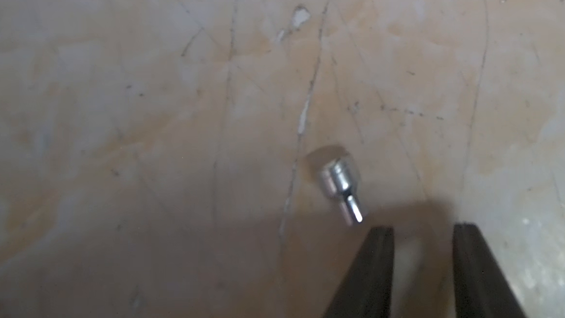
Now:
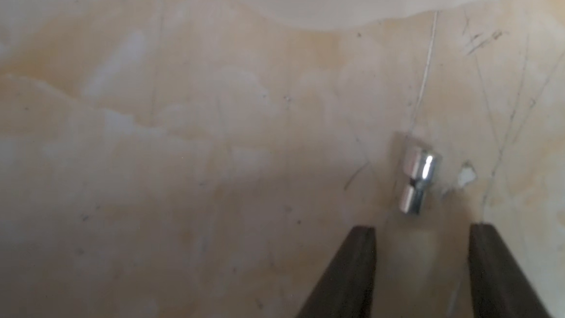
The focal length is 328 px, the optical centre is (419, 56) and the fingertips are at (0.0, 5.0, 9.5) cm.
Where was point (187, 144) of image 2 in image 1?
[7, 57]
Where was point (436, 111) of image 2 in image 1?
out of view
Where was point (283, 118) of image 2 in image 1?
[107, 9]
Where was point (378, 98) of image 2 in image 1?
out of view
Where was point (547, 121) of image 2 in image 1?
out of view
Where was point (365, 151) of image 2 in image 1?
[197, 19]
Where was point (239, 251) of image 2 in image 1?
[84, 134]
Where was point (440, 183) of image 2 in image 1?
[276, 29]
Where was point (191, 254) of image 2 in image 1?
[33, 149]
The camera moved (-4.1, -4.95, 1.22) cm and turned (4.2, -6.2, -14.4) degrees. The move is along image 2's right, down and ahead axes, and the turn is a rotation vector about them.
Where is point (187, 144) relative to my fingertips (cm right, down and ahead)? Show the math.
Same point in image 1: (7, 57)
Lens distortion: small
Without the rotation = (7, 57) rotated by (-4.2, 6.2, 14.4) degrees = (98, -7)
Disparity in y = -7 − 144 = -151 px
Pixels from centre = -7 − 56 = -63 px
Depth = (focal length × move down − pixels from centre × move ahead) ÷ disparity = (328 × (-4.95) − (-63) × 1.22) ÷ (-151) = (-1623.6 − (-76.86)) ÷ (-151) = -1546.74 ÷ (-151) = 10.2 cm
Right of the camera = (x − centre x) × depth ÷ focal length = (187 − 419) × 10.2 ÷ 328 = -7.2 cm
Down from the camera = (y − centre y) × depth ÷ focal length = (144 − 56) × 10.2 ÷ 328 = 2.7 cm
From the fingertips = (right, down, depth) − fingertips = (-7.2, 2.7, 10.2) − (0.0, 5.0, 9.5) = (-7.2, -2.3, 0.7) cm
Between the fingers? no
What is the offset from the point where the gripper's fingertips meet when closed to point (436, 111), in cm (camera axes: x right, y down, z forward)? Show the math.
Same point in image 1: out of view, so can't triangulate
Estimated depth ≈ 11.3 cm
Right of the camera = (x − centre x) × depth ÷ focal length = (436 − 419) × 11.3 ÷ 328 = 0.6 cm
Down from the camera = (y − centre y) × depth ÷ focal length = (111 − 56) × 11.3 ÷ 328 = 1.9 cm
From the fingertips = (right, down, depth) − fingertips = (0.6, 1.9, 11.3) − (0.0, 5.0, 9.5) = (0.6, -3.1, 1.8) cm
Between the fingers? no
